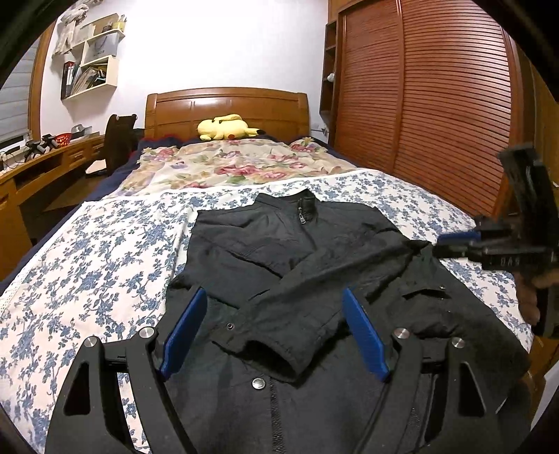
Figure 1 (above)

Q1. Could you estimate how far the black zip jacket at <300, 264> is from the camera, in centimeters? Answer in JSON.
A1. {"result_cm": 34.5}

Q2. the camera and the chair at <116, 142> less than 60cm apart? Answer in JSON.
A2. {"result": false}

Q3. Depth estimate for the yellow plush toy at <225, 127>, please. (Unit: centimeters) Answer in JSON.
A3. {"result_cm": 140.2}

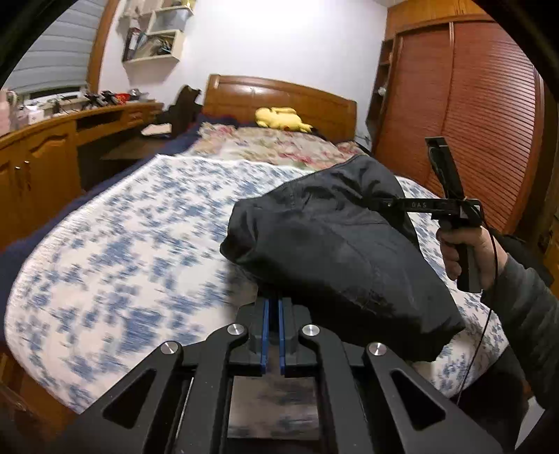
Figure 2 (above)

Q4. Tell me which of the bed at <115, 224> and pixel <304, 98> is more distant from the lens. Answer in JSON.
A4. {"result": "pixel <304, 98>"}

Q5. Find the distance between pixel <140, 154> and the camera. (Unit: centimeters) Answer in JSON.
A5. {"result_cm": 96.4}

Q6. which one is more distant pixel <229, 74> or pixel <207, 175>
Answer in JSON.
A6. {"result": "pixel <229, 74>"}

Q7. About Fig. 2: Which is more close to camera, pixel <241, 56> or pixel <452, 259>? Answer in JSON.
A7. {"result": "pixel <452, 259>"}

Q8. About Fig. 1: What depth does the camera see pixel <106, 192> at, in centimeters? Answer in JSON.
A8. {"result_cm": 65.8}

